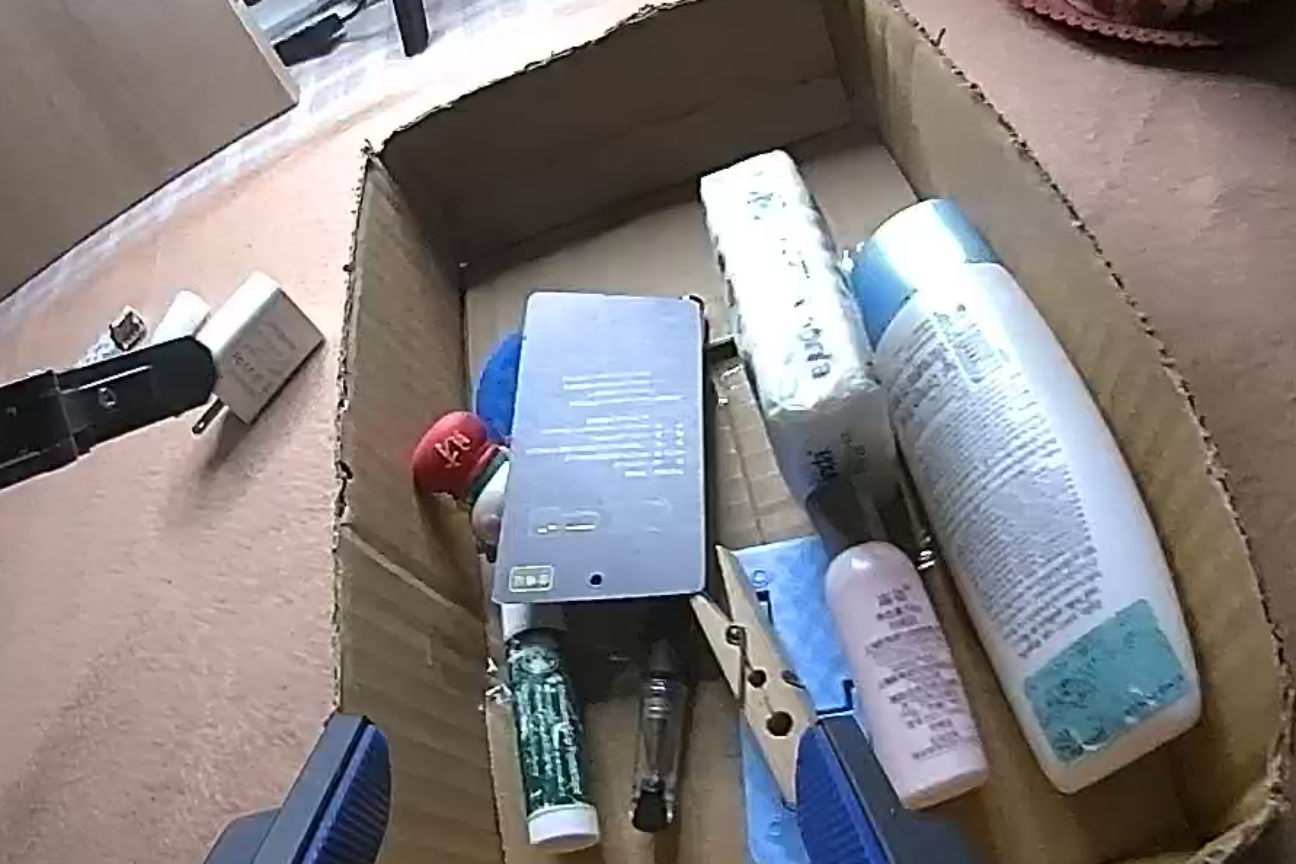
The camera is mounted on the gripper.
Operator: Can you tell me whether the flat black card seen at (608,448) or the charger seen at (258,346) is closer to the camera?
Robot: The flat black card.
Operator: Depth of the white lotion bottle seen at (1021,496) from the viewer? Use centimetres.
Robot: About 16.6 centimetres.
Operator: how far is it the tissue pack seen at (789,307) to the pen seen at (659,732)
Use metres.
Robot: About 0.098 metres.
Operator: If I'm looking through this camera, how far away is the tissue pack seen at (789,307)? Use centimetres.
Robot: About 18.7 centimetres.
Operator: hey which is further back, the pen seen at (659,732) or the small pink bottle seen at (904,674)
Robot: The pen.
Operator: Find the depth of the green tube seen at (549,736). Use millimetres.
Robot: About 199 millimetres.
